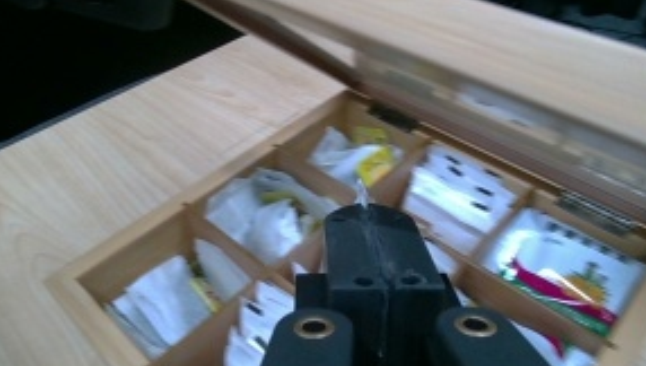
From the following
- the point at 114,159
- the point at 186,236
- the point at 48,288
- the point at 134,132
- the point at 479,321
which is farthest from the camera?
the point at 134,132

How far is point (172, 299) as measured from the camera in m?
0.26

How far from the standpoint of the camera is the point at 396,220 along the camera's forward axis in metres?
0.11

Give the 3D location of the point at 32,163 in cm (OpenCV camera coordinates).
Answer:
(-24.9, -1.6, 42.1)

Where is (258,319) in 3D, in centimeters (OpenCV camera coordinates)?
(-2.9, 6.2, 22.0)

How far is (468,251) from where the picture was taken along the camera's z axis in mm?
245

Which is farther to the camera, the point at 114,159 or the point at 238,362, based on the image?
the point at 114,159

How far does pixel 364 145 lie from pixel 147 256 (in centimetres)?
15.3

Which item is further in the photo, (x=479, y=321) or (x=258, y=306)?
(x=258, y=306)

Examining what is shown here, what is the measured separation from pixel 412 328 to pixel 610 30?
2.26 m

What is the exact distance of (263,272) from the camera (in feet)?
0.78

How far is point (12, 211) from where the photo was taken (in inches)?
14.97

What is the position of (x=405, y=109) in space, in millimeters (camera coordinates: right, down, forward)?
(53, -47, 321)

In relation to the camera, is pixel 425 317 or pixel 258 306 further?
pixel 258 306

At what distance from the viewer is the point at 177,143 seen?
43.5 centimetres

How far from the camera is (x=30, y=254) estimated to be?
347mm

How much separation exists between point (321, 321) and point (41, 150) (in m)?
0.44

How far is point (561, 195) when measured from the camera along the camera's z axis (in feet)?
0.88

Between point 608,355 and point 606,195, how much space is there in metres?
0.09

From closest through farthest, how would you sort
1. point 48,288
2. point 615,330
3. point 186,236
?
point 615,330, point 48,288, point 186,236

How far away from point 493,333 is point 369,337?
0.02 metres

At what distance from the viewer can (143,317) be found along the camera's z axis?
0.823 ft

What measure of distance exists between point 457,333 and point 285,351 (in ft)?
0.08
